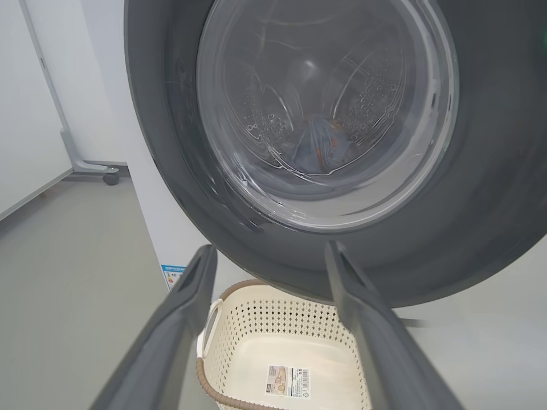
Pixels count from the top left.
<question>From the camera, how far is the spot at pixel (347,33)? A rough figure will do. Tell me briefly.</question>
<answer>Along the camera's viewing axis, the spot at pixel (347,33) is 37 cm out.</answer>
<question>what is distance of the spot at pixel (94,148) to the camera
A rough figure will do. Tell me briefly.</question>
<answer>The range from the camera to the spot at pixel (94,148) is 112 cm.</answer>
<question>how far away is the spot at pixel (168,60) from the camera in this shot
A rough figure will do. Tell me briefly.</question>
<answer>The distance from the camera to the spot at pixel (168,60) is 36 cm.</answer>
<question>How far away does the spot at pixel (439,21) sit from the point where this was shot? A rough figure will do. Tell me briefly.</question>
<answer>The depth of the spot at pixel (439,21) is 33 cm.</answer>
